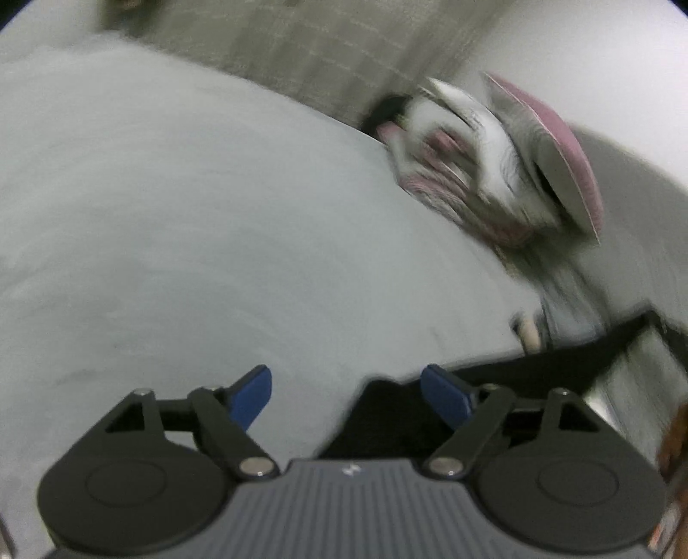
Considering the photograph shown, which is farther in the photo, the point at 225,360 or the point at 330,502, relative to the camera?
the point at 225,360

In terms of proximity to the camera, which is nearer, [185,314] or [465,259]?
[185,314]

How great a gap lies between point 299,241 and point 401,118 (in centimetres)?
160.6

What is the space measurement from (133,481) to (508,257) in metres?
1.087

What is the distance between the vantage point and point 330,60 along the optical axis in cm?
180.3

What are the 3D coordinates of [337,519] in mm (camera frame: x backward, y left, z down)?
(-43, 2, 36)

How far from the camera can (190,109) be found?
0.552 metres

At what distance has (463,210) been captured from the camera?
0.937 m

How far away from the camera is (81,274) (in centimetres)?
19.2

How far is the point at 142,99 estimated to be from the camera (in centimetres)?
47.9

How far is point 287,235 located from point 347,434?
10.16 inches

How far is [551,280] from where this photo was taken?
89.4 cm

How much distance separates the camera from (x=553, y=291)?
2.880 feet

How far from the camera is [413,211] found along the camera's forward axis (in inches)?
30.54

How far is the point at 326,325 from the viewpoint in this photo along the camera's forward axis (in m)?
0.317

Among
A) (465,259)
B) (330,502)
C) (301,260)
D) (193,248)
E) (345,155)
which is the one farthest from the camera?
(345,155)

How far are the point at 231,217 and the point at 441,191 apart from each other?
2.392ft

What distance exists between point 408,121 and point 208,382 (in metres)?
1.164

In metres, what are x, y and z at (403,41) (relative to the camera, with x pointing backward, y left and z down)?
(-1.743, -0.376, -1.839)

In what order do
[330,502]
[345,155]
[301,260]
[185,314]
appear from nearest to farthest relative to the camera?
[330,502]
[185,314]
[301,260]
[345,155]

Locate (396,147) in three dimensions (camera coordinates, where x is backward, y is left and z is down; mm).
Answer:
(-1138, -175, -577)

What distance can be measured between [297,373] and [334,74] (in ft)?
7.574
